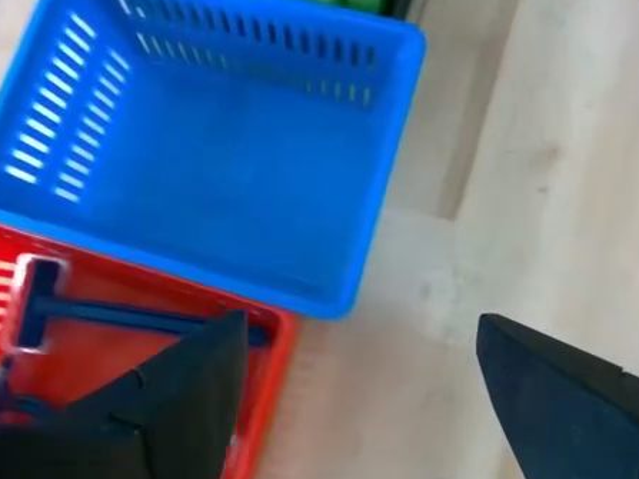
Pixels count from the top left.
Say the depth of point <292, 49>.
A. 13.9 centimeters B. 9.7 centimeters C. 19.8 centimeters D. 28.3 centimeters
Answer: C
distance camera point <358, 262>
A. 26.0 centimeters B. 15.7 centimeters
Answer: B
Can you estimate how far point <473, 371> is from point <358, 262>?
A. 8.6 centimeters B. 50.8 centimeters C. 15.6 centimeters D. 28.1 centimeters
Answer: A
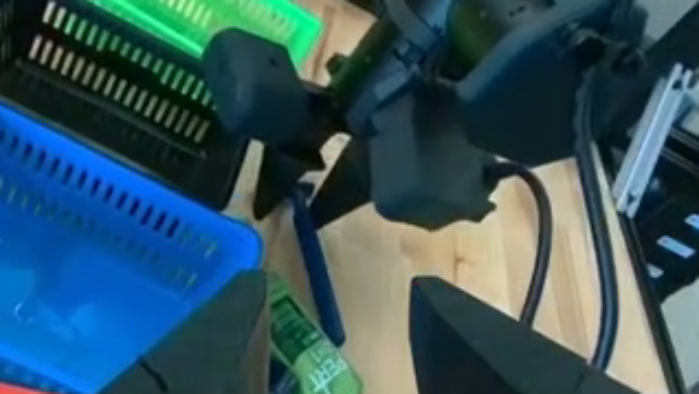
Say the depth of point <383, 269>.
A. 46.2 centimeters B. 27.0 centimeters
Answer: A
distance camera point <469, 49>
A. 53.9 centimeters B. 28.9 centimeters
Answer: B
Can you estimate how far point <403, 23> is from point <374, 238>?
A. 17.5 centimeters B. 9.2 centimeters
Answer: A
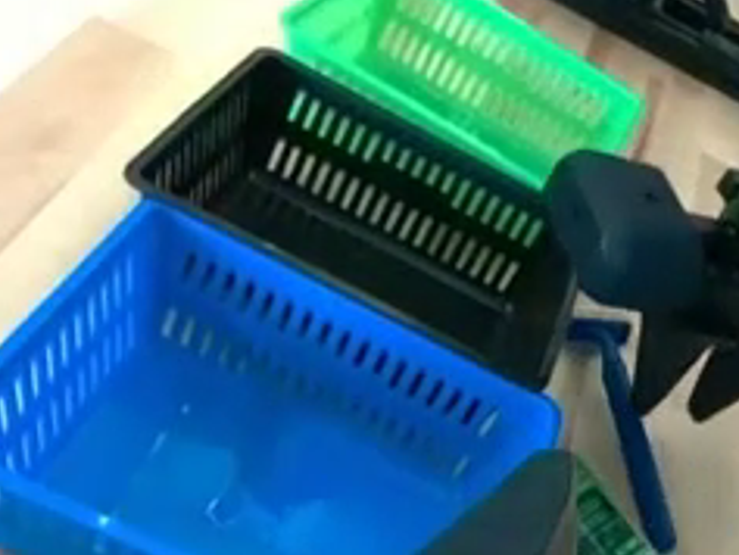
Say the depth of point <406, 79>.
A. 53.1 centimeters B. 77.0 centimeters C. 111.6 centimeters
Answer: A
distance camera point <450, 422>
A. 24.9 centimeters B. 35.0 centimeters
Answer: B
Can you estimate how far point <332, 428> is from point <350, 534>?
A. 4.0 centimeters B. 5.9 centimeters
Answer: A
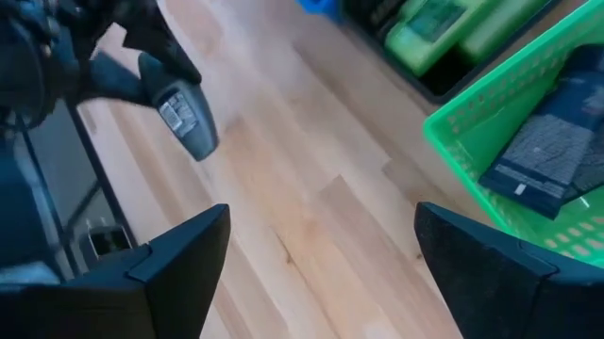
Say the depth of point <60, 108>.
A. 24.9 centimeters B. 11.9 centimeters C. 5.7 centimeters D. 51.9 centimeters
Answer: D
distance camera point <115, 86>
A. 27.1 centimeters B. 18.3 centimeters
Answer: A
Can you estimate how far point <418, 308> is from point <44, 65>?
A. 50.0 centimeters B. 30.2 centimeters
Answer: B
